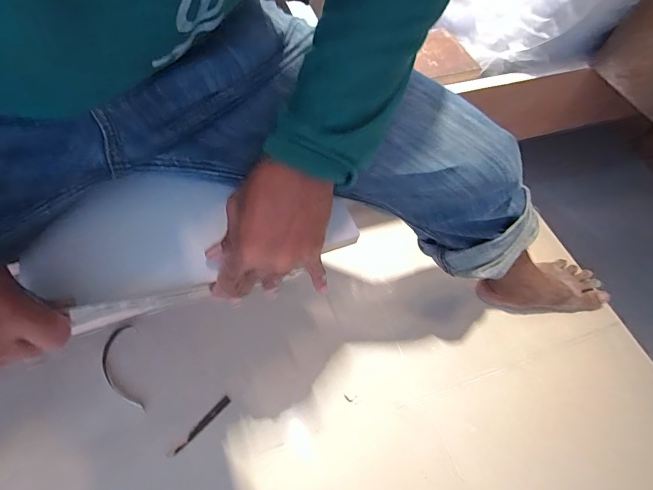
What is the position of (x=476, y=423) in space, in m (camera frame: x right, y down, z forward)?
(0.248, 0.298, 0.648)

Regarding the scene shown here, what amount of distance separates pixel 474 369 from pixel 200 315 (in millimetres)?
502

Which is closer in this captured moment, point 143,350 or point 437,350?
point 143,350

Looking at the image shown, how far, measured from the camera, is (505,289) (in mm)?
702

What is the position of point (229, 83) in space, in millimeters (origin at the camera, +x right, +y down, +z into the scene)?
(-83, -138, 310)

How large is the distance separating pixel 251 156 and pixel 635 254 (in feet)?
3.438

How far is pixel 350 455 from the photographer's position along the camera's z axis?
604 millimetres

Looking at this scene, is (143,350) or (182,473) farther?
(143,350)

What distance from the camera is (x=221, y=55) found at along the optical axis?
29.6 centimetres

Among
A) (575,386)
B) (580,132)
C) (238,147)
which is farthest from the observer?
(580,132)

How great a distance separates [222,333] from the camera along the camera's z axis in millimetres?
658

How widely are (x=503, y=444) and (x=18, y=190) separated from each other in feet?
2.427

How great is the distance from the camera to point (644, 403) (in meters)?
0.662

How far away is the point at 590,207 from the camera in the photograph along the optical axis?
1121mm

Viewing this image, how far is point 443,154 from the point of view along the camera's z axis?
1.216 ft

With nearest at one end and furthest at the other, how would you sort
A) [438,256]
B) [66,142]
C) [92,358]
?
[66,142]
[438,256]
[92,358]

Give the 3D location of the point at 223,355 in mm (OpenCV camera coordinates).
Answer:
(-184, 196, 645)

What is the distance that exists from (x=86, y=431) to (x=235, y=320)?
11.39 inches

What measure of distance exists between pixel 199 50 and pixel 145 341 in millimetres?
525

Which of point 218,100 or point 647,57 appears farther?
point 647,57

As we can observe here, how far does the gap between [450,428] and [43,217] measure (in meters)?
0.652

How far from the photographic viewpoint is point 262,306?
689 mm

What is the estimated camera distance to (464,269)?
0.556m
